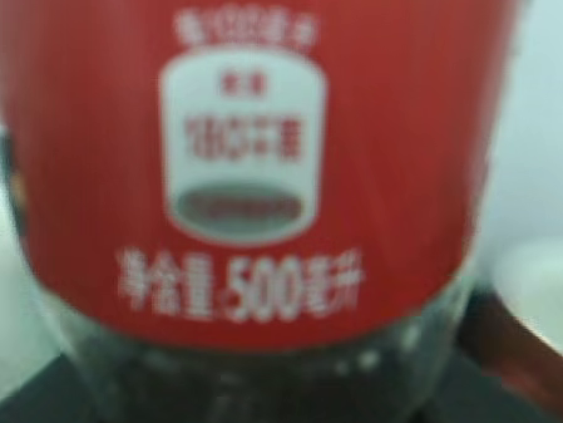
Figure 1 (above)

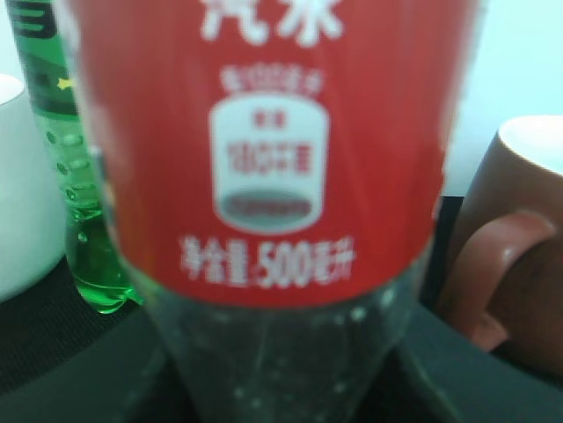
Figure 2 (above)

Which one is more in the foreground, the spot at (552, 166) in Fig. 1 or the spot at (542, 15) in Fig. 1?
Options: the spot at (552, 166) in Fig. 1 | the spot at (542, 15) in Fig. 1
the spot at (542, 15) in Fig. 1
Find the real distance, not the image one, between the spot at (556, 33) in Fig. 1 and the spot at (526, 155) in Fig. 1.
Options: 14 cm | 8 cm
8 cm
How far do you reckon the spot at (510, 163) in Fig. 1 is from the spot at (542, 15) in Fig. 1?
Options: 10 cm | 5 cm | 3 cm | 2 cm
10 cm
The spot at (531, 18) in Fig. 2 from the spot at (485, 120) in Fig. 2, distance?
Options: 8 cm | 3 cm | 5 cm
8 cm
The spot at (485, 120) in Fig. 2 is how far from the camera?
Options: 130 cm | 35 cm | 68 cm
35 cm
